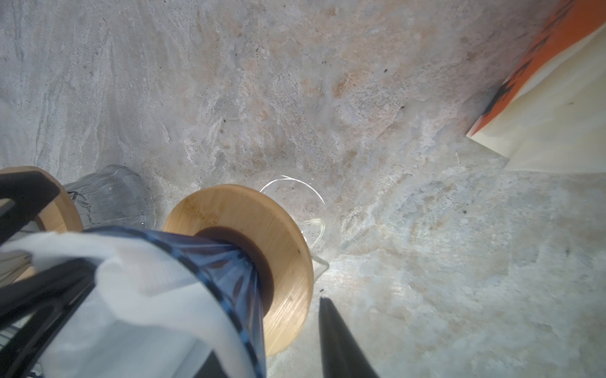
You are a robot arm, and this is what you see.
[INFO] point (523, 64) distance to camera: 148 millimeters
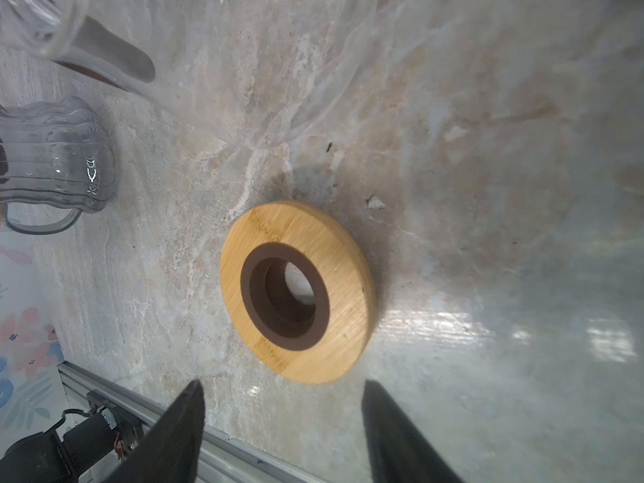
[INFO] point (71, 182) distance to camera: 220 millimeters
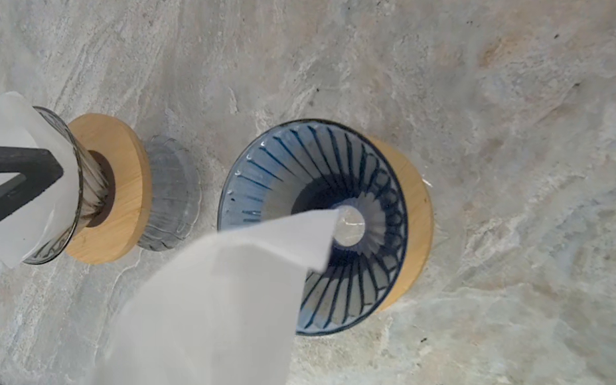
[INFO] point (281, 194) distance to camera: 256 millimeters
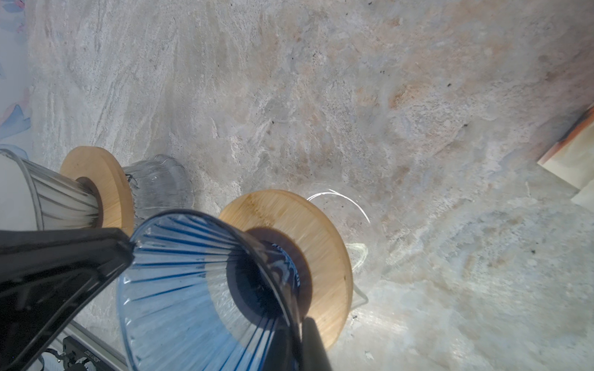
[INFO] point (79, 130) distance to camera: 449 millimeters
